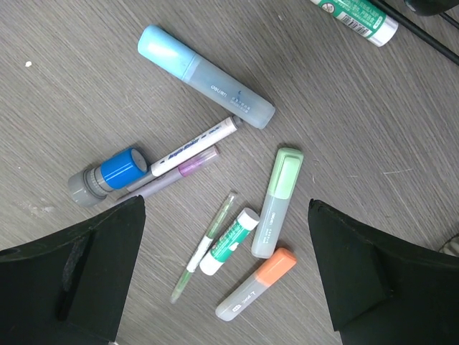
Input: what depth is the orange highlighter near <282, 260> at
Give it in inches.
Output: 11.3 inches
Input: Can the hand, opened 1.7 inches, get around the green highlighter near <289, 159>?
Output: yes
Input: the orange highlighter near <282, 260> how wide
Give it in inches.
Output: 0.9 inches
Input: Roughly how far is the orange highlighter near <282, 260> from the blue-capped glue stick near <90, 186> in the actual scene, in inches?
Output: 7.7 inches
